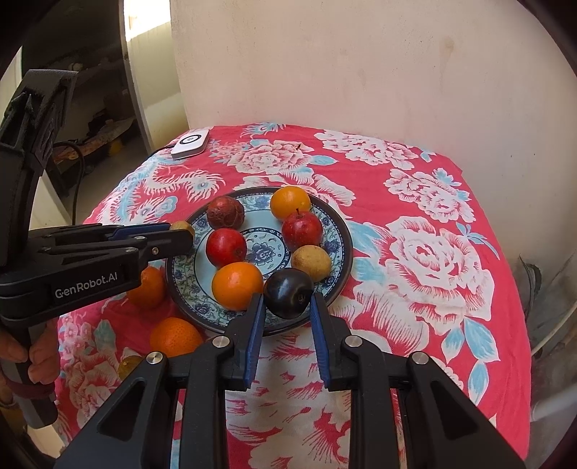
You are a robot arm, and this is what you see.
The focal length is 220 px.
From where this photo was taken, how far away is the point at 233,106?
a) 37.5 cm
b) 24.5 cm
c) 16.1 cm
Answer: a) 37.5 cm
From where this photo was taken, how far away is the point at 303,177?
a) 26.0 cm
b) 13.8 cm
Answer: a) 26.0 cm
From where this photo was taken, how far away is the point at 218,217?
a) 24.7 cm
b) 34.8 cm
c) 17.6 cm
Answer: c) 17.6 cm
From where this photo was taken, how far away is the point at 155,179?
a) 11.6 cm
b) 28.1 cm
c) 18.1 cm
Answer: b) 28.1 cm
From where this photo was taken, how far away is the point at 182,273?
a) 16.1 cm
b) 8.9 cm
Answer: a) 16.1 cm
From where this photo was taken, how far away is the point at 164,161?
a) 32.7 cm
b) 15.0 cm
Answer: a) 32.7 cm
